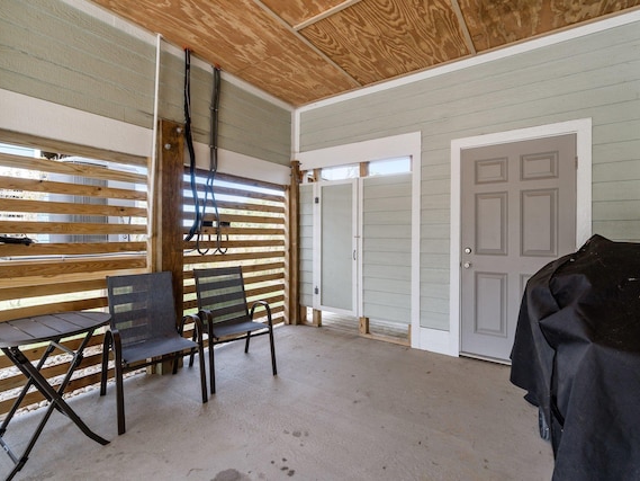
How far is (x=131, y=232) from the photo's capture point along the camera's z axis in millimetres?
2791

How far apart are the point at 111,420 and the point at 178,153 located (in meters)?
2.18

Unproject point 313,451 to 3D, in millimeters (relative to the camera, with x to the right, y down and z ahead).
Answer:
(-36, 1234, 1882)

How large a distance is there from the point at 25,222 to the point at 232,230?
175 centimetres

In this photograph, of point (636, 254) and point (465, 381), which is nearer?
point (636, 254)

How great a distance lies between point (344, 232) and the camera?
410 centimetres

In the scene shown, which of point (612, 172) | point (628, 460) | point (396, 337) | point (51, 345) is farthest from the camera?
point (396, 337)

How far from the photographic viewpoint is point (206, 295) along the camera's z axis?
3010mm

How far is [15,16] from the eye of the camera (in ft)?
7.29

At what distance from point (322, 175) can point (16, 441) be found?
3656 millimetres

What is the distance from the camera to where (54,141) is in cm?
241

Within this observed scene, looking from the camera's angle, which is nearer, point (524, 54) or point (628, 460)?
point (628, 460)

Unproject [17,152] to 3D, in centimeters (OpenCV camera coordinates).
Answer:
(-207, -60, 229)

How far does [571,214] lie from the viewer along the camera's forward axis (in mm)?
2693

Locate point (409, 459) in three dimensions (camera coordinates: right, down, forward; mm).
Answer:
(514, 1239, 1796)

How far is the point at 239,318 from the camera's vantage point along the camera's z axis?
10.2 feet

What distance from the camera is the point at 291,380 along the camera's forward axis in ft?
9.11

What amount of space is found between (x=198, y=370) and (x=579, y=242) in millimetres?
3581

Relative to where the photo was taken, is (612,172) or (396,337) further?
(396,337)

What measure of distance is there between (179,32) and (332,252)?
9.11 ft

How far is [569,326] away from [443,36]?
9.34 feet

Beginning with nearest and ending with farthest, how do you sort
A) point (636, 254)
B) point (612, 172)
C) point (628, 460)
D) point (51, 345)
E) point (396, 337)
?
point (628, 460) → point (636, 254) → point (51, 345) → point (612, 172) → point (396, 337)

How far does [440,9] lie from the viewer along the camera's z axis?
2.49 metres
